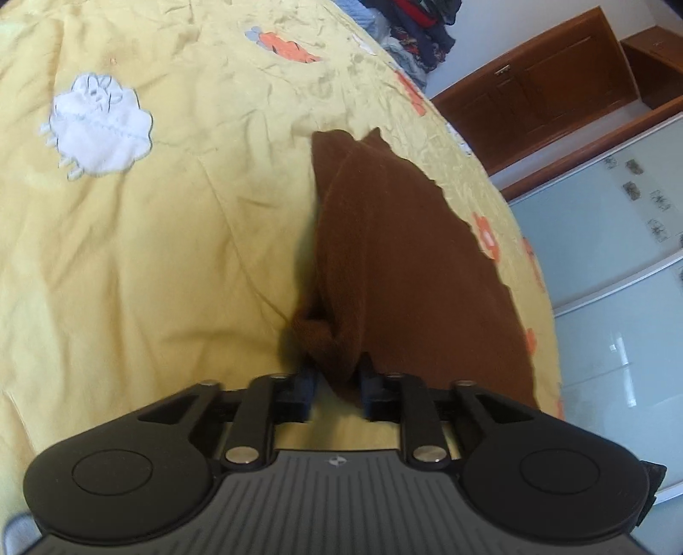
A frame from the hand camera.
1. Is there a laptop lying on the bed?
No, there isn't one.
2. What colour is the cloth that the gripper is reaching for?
Brown
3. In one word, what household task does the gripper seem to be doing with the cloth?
Folding
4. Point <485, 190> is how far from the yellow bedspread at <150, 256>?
roughly 696 millimetres
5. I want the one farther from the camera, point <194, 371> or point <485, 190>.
point <485, 190>
